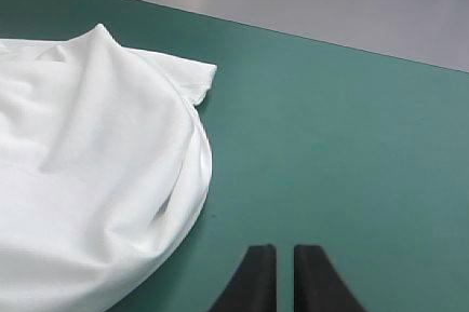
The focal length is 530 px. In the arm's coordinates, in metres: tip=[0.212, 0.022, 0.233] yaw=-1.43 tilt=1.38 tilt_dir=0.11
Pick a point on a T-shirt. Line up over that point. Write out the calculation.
T-shirt: pixel (50, 167)
Where the gripper would land: below the picture
Offset right in the picture ≈ -0.134 m
Offset up in the picture ≈ 0.221 m
Picture right, in the arm's axes = (cos(yaw), sin(yaw)) = (cos(-1.43), sin(-1.43)) = (0.140, -0.990)
Picture up, in the arm's axes = (-sin(yaw), cos(yaw)) = (0.990, 0.140)
Move = offset right × picture right + offset up × picture up = -0.134 × (0.140, -0.990) + 0.221 × (0.990, 0.140) = (0.200, 0.164) m
New position = tip + move = (0.212, 0.022) + (0.200, 0.164) = (0.412, 0.186) m
Length of the move = √(0.200² + 0.164²) = 0.259 m
Lined up already (within 0.02 m)? 0.259 ≥ 0.02, so no
